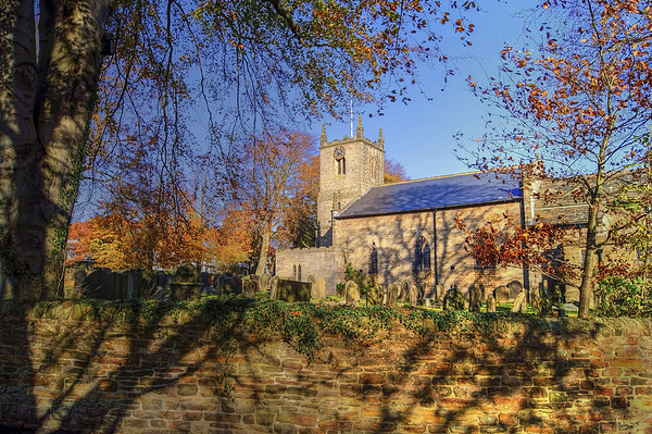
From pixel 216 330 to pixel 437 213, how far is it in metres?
30.1

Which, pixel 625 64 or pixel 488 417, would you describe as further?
pixel 625 64

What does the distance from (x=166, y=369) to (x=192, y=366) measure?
333 millimetres

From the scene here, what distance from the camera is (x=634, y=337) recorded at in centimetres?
568

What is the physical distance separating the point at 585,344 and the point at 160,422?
5203 millimetres

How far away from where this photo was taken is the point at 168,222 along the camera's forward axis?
41.0 ft

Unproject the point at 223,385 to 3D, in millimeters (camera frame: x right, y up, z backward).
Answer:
(-1252, -2053, -5758)

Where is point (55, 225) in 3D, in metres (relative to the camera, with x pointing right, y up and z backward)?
(-3.97, -0.13, -6.95)

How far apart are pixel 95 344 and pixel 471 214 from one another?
29.9m

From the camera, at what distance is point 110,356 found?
600cm

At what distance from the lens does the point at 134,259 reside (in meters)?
21.8

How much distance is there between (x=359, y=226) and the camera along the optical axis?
38031 mm

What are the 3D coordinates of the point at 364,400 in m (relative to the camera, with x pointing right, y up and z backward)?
(0.45, -2.15, -5.53)

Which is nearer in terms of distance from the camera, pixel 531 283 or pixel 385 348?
pixel 385 348

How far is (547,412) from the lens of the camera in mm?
5430

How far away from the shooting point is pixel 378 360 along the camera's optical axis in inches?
221

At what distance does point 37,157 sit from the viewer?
684 centimetres

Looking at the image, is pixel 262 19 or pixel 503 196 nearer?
pixel 262 19

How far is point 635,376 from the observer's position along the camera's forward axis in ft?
18.5

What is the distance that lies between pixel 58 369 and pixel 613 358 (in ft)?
22.7

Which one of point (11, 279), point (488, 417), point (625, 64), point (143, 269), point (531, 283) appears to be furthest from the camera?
point (531, 283)

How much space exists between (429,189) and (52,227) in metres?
33.3

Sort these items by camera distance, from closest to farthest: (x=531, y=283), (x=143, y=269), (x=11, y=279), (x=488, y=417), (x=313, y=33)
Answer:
(x=488, y=417) → (x=11, y=279) → (x=313, y=33) → (x=143, y=269) → (x=531, y=283)
